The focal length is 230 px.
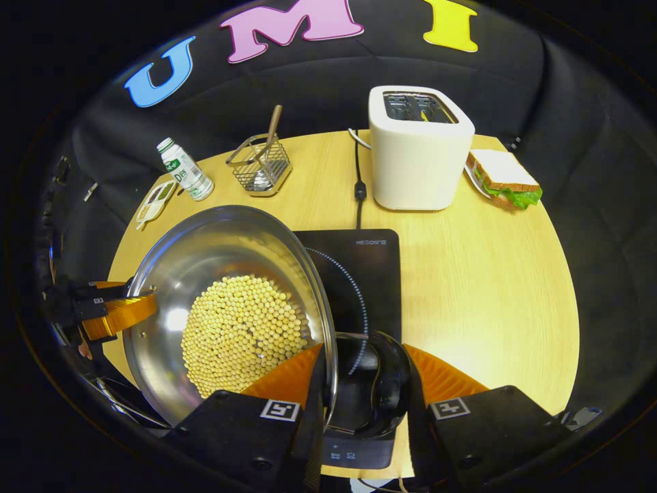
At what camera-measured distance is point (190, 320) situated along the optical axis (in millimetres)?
209

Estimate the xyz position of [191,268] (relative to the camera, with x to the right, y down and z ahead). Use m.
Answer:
(-0.160, 0.026, 0.219)

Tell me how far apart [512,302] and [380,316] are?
18.1 cm

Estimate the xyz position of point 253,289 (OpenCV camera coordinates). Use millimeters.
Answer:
(-77, 48, 209)

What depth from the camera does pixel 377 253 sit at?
0.777 ft

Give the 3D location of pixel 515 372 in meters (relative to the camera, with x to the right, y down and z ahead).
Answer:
(0.219, 0.176, 0.150)

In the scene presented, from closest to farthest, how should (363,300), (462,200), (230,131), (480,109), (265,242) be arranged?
(265,242) < (363,300) < (462,200) < (480,109) < (230,131)

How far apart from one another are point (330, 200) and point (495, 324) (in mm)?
330

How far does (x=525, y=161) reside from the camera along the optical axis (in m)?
0.492

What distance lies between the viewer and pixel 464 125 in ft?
0.541

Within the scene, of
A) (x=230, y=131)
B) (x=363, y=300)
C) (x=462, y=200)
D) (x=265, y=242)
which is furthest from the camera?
(x=230, y=131)

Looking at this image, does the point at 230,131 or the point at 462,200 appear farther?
the point at 230,131

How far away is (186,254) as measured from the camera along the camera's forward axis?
0.211m

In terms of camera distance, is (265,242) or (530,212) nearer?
(265,242)

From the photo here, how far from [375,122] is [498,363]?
1.133ft

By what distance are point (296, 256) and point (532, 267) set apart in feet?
1.023

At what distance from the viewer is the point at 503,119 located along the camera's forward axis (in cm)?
43.4

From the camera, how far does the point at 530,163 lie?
18.59 inches

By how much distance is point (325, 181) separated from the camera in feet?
1.309

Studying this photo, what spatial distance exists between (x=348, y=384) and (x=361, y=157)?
1.416 ft

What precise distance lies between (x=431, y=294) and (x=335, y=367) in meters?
0.184

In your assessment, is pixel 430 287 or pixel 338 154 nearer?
pixel 430 287

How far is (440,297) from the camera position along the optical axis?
233mm
